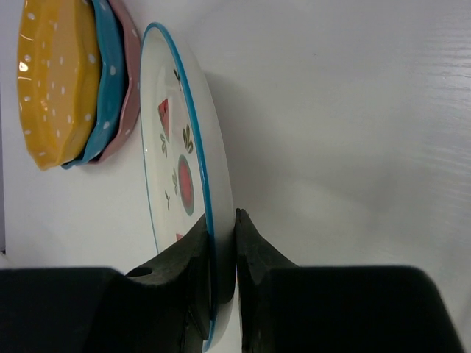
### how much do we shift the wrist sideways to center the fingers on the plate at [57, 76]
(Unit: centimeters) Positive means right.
-16.8

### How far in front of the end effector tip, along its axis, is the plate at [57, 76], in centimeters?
17.5

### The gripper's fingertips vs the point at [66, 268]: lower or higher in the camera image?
higher

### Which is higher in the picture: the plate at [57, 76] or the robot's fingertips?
the plate at [57, 76]

